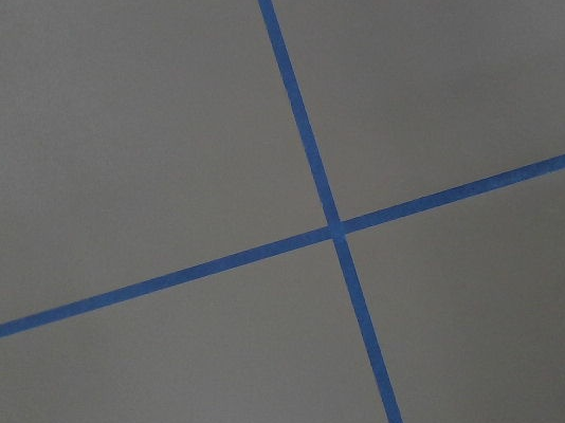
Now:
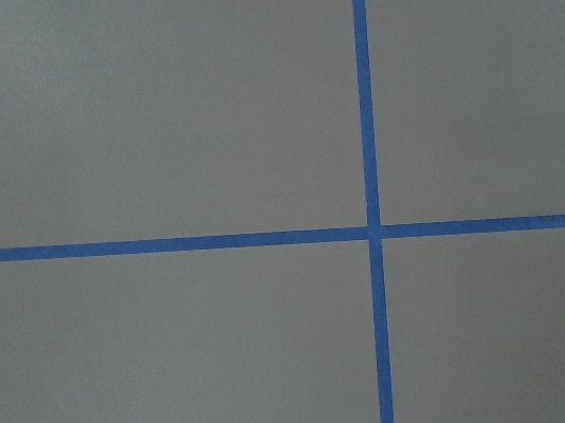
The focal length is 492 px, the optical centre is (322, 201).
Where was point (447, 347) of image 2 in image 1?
[433, 325]
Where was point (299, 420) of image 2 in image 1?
out of view
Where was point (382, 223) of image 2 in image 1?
[341, 219]
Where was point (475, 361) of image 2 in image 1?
[464, 332]
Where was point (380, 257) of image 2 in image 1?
[347, 253]
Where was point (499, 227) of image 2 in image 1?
[458, 196]
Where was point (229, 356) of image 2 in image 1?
[224, 384]
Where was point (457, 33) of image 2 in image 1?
[371, 13]
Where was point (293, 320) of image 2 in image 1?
[278, 335]
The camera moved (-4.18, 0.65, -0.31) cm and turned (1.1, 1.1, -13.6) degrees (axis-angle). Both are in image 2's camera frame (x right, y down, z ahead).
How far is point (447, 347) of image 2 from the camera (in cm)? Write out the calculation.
In image 1: (433, 325)
Lens distortion: small
Without the rotation = (433, 325) rotated by (-1.1, -1.1, 13.6) degrees = (390, 356)
Parallax in x = 390 - 447 = -57 px
Pixels from centre = 390 - 322 = 68 px
Depth = (focal length * move right - pixels from centre * move ahead) / parallax = (492 * (-4.18) - 68 * (-0.31)) / (-57) = (-2056.56 - (-21.08)) / (-57) = -2035.48 / (-57) = 35.7 cm
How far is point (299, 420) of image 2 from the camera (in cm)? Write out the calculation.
In image 1: out of view, so can't triangulate
Depth by eye ≈ 36.8 cm
